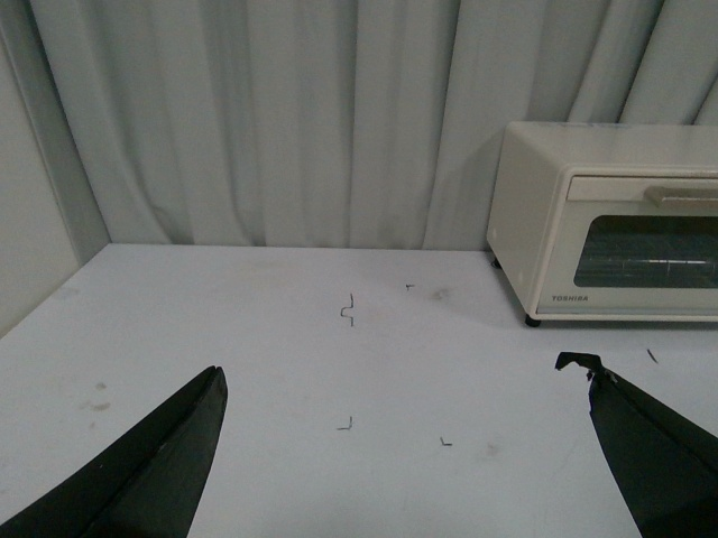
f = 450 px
Tell me whether the oven at (606, 224) is left or right of the end effector.
Answer:
right
